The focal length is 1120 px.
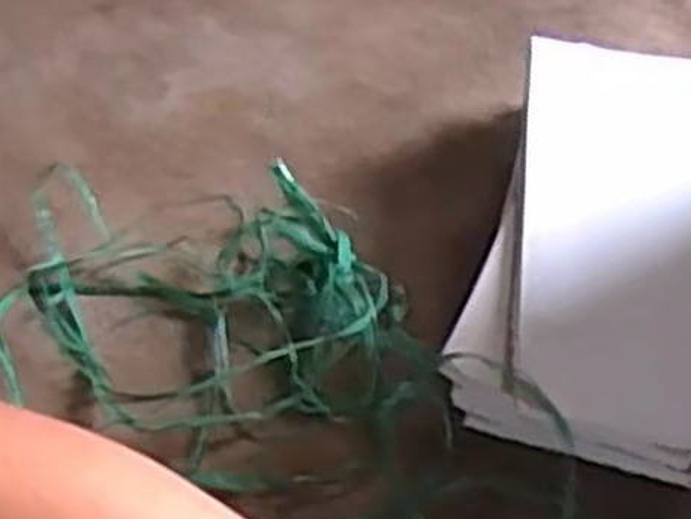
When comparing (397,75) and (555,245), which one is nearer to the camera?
(555,245)

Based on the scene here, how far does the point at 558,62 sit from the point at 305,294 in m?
0.227

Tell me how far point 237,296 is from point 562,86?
0.252 meters

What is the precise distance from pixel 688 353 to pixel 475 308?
0.385ft

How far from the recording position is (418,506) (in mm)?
637

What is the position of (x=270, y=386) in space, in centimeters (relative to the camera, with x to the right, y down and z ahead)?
(-4.6, 7.8, 69.1)

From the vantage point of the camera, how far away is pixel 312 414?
67.4 cm

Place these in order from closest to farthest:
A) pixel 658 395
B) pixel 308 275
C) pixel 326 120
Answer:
1. pixel 658 395
2. pixel 308 275
3. pixel 326 120

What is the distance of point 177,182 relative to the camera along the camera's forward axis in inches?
30.97

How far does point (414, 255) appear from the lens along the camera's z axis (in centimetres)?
74.1

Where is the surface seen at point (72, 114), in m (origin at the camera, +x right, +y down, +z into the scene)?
(-0.204, -0.108, 0.829)

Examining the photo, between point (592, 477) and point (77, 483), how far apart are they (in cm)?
42.0

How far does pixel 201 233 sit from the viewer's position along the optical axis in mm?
754

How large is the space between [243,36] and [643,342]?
0.417m

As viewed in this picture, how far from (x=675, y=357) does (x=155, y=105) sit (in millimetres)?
427

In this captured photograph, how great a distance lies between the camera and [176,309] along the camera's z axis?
2.364ft

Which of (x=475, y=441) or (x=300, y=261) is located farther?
(x=300, y=261)

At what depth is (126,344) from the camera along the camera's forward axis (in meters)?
0.709

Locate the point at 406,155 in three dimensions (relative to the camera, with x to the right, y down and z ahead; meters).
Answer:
(0.043, -0.073, 0.787)

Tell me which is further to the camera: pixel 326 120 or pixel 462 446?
pixel 326 120

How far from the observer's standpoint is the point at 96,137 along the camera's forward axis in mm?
812

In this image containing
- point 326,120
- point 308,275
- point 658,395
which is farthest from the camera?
point 326,120

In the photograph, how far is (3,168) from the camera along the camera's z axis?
788mm
